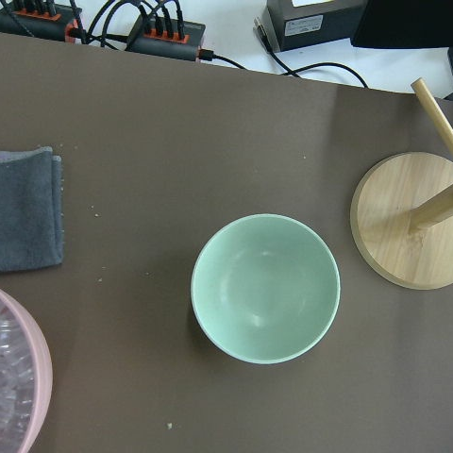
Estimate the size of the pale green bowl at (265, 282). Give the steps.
Actual span ≈ 13.3 cm
Opposite edges: (265, 214), (265, 362)
Span in the image = 362 − 214 = 148 px
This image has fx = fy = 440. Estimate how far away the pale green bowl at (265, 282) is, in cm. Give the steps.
Distance = focal length × actual span ÷ span in the image = 440 × 13.3 ÷ 148 = 39.5 cm
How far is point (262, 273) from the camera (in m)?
0.44
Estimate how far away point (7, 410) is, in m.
0.35
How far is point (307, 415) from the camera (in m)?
0.43
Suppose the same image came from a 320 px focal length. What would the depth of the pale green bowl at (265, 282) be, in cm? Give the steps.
Distance = focal length × actual span ÷ span in the image = 320 × 13.3 ÷ 148 = 28.8 cm
